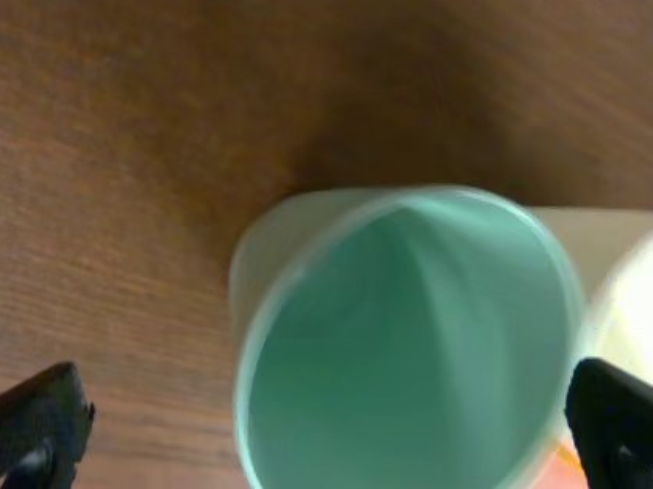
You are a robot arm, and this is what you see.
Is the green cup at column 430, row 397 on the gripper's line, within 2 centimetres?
no
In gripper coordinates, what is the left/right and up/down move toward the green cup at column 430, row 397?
27 millimetres right, then 34 millimetres down
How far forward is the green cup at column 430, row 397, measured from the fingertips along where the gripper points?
30 millimetres
